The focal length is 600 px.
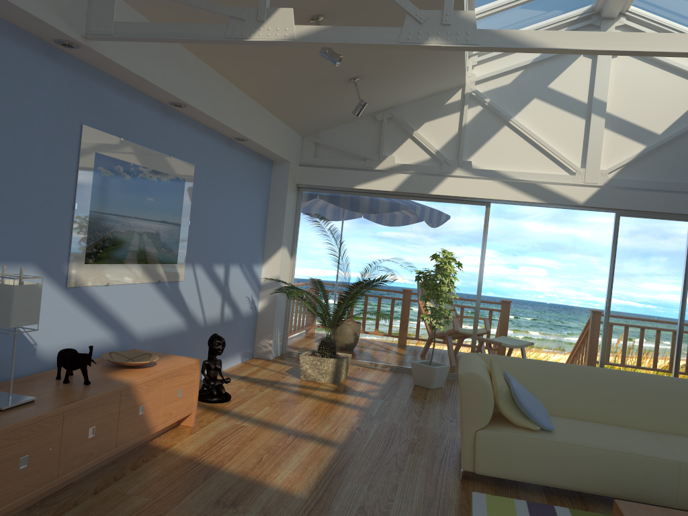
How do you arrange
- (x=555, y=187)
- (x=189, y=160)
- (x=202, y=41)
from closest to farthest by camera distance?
(x=202, y=41) < (x=189, y=160) < (x=555, y=187)

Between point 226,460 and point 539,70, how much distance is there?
5.18m

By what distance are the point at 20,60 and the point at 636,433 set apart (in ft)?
13.1

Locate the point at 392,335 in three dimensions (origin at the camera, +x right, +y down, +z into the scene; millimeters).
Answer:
(544, 880, 6753)

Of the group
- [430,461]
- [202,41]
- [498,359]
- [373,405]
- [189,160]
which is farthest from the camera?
[373,405]

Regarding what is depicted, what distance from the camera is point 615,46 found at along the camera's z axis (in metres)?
2.53

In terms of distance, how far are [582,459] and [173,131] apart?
3.49 meters

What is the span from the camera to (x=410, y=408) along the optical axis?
5095mm

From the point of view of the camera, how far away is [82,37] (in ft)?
9.99

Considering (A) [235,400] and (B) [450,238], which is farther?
(B) [450,238]

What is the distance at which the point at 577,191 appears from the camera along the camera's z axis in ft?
20.5

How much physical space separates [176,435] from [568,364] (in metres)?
2.68

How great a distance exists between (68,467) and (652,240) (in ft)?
18.8

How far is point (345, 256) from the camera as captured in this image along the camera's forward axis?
6875 millimetres

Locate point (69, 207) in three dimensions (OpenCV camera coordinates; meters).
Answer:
(-1.56, -0.29, 3.38)

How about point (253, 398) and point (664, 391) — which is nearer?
point (664, 391)

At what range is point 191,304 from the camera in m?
5.00

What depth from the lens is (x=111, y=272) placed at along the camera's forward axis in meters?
3.83

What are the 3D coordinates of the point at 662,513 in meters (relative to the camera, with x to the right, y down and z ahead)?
(1.48, 1.19, 2.77)

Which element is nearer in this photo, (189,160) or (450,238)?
(189,160)

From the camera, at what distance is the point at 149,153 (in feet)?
13.5

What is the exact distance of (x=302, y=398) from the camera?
5069 millimetres

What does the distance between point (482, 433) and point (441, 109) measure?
4170 mm
